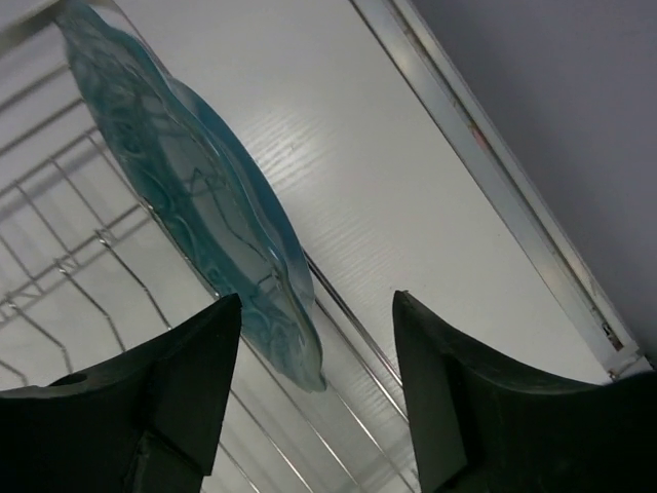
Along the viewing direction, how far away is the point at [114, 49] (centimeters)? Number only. 14.3
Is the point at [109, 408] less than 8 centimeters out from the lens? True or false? true
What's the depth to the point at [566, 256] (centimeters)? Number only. 35.8
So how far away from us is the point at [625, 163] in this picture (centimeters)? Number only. 27.8
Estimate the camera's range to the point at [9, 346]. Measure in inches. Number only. 12.0
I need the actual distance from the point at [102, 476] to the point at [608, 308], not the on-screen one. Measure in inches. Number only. 16.4
